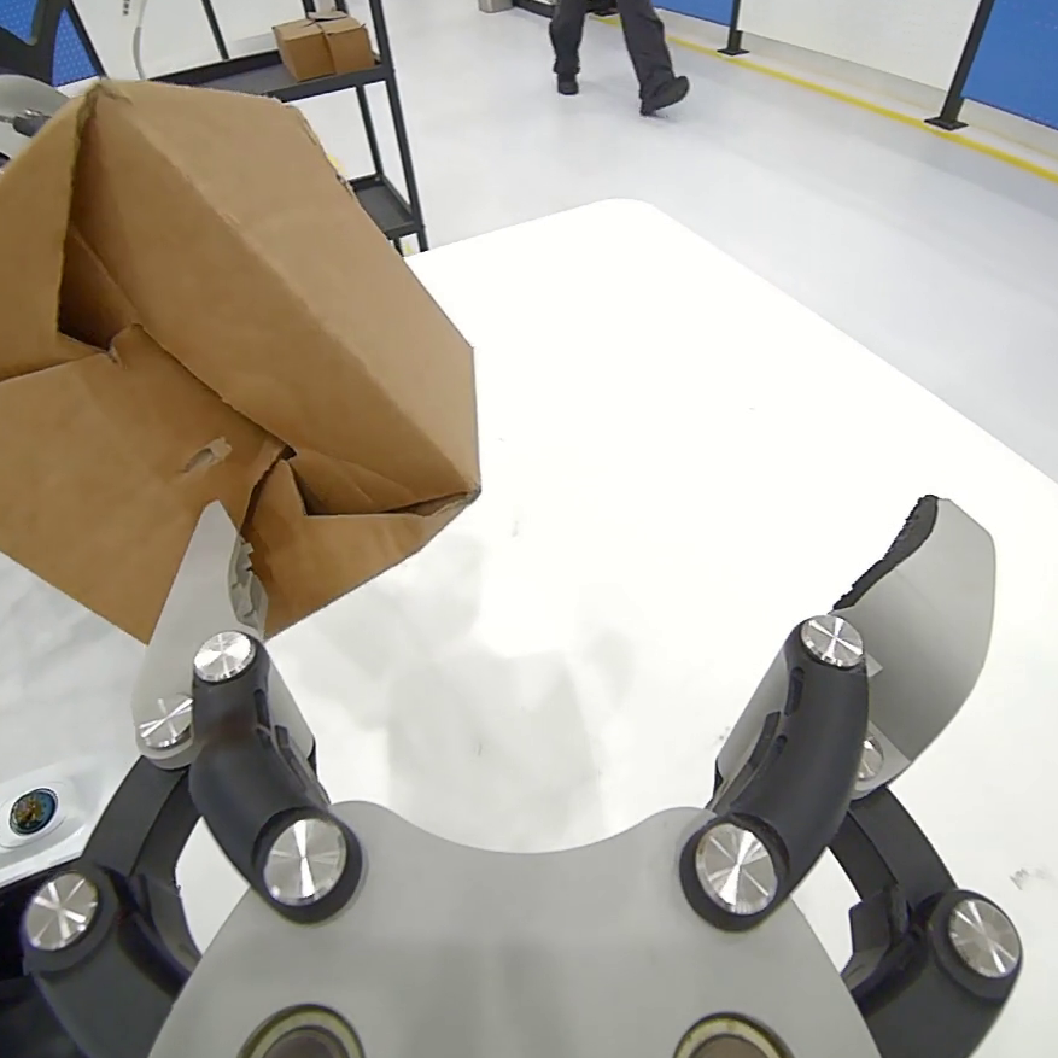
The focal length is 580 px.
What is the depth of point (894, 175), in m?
2.019
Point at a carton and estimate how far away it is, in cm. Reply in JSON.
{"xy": [169, 314], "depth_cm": 10.5}
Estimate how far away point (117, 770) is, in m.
0.653
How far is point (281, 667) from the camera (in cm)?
35.6
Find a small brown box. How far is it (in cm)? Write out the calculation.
Location: (323, 45)
Endpoints: (279, 51), (368, 37)
Span in the image = √((368 - 279)² + (51 - 37)²) = 90 px
True span ≈ 18.0 cm
Distance from the camera = focal length · true span / span in the image = 580 · 18.0 / 90 = 116.0 cm
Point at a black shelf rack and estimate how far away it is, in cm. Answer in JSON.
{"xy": [393, 208], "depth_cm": 145.0}
